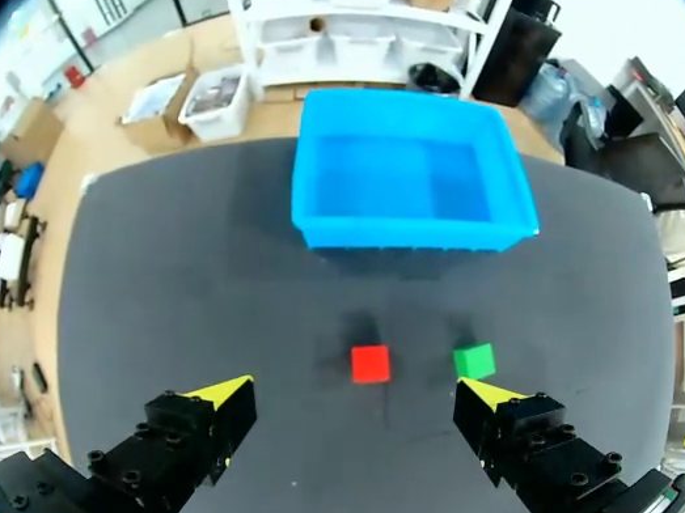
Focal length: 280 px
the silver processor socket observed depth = no silver processor socket in view
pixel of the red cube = column 370, row 364
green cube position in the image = column 474, row 360
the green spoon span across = not in view
